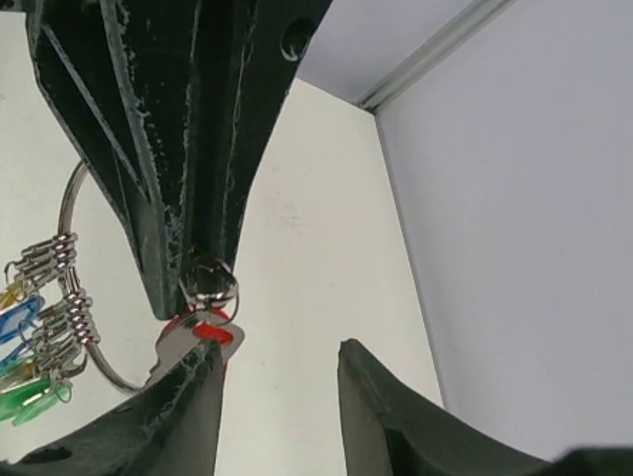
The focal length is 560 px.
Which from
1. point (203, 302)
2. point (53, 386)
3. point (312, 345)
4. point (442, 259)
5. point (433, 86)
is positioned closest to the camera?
point (203, 302)

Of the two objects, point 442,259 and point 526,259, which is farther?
point 442,259

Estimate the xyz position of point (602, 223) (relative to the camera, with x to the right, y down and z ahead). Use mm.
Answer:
(343, -16, 687)

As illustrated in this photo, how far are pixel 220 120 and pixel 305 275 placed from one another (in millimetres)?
565

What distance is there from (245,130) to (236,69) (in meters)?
0.014

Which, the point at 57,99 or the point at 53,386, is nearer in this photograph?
the point at 57,99

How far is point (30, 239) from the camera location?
1.546 ft

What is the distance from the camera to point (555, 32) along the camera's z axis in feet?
2.593

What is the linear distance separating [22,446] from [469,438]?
0.415 meters

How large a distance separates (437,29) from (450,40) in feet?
0.092

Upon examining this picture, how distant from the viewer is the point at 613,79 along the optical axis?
2.351 ft

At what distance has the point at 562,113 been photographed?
2.483ft

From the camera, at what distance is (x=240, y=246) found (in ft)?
2.088

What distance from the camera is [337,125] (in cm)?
90.1

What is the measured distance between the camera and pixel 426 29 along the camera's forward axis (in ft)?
2.990

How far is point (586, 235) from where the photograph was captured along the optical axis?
69.8cm

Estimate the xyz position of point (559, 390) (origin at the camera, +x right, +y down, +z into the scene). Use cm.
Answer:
(29.6, 18.7, 67.9)

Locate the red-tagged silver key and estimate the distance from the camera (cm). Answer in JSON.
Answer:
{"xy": [202, 333], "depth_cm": 14.9}
